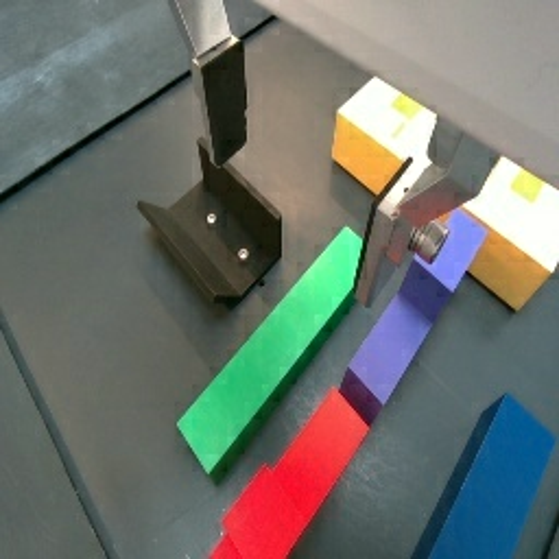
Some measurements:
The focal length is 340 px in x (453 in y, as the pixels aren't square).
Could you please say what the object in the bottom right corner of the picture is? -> It is a long blue block.
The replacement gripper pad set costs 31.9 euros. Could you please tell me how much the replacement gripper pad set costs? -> 31.9 euros
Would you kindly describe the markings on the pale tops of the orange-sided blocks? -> They have yellow square-like patches on their pale tops.
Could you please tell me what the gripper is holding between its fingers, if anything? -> Nothing, it appears empty
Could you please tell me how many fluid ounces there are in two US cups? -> There are 16 US fluid ounces in two US cups.
Camera distance of the spot at pixel x=156, y=143? Answer in centimeters. -> 43.3 cm
what is distance between the fixture at x=215, y=236 and the spot at pixel x=156, y=143
Answer in centimeters. -> 15.1 cm
